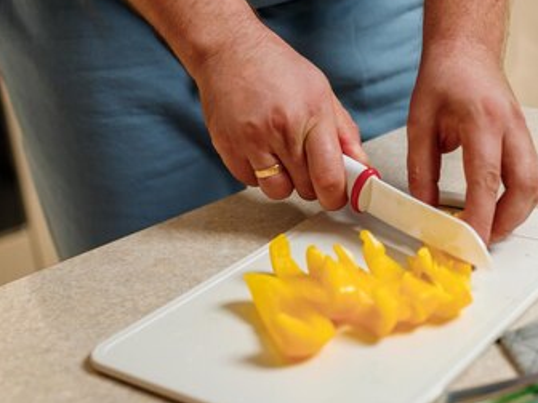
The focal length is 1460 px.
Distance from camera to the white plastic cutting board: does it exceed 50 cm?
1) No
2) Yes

2

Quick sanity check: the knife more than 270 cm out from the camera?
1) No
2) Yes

1

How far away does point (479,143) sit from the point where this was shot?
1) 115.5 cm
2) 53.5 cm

1

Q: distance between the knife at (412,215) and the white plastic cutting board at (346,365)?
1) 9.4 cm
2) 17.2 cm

2

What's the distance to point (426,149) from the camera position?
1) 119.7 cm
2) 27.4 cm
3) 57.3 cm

1

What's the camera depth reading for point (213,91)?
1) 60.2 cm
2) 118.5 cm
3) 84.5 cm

2

